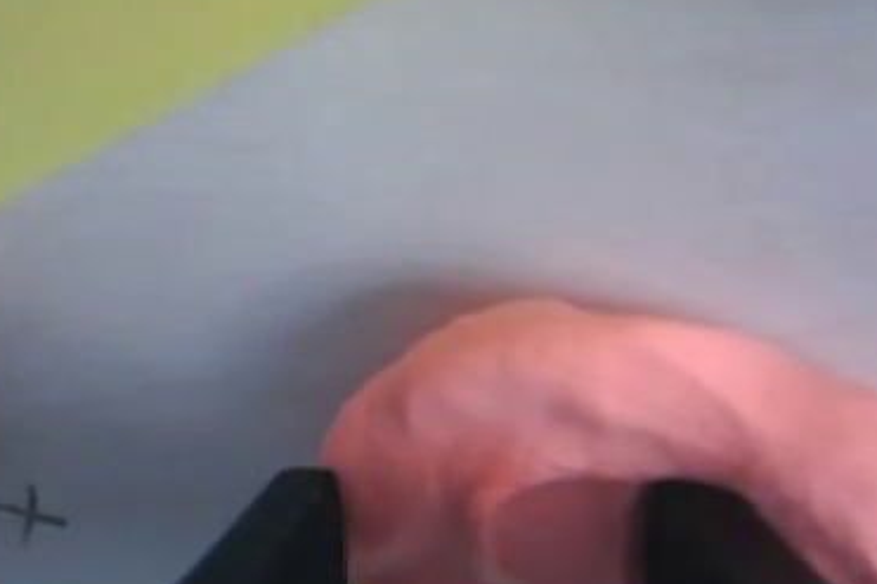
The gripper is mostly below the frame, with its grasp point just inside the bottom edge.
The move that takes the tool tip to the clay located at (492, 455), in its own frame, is 2 mm to the left, 13 mm up and 1 mm back.
